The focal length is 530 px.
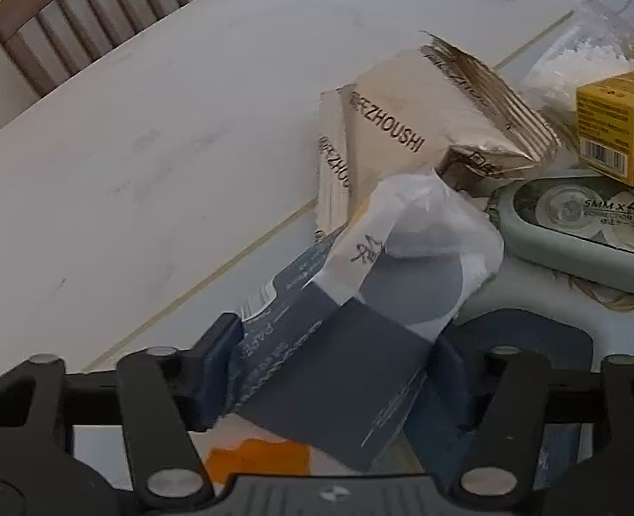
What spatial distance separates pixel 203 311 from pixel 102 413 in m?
0.127

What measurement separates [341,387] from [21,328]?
0.202 m

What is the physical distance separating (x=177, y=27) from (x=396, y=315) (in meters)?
0.376

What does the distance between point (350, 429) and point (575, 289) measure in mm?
97

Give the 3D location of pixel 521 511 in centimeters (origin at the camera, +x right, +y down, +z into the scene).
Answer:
(2.5, 3.2, 5.7)

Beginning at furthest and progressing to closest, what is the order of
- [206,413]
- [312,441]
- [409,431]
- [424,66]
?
[424,66] → [409,431] → [312,441] → [206,413]

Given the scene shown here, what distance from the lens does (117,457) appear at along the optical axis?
0.626 ft

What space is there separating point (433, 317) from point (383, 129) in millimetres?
96

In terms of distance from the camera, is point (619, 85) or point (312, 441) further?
point (619, 85)

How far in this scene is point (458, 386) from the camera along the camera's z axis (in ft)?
0.356

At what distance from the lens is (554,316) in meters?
0.173

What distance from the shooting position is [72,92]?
0.406 m

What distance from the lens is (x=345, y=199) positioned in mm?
216

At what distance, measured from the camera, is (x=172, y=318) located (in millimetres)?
227

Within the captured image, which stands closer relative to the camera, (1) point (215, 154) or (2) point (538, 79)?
(2) point (538, 79)

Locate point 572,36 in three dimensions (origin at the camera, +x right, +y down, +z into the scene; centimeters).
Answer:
(14.4, -12.1, 25.8)

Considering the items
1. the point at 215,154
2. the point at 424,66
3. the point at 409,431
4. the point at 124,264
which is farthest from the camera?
the point at 215,154

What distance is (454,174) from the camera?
0.191 metres

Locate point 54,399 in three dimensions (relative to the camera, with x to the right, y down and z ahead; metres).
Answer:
(-0.046, 0.026, 0.084)

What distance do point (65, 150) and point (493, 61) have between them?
0.953 feet

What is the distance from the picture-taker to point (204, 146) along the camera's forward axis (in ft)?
0.968

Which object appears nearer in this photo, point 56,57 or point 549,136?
point 549,136

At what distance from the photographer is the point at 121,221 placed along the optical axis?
27.8 centimetres
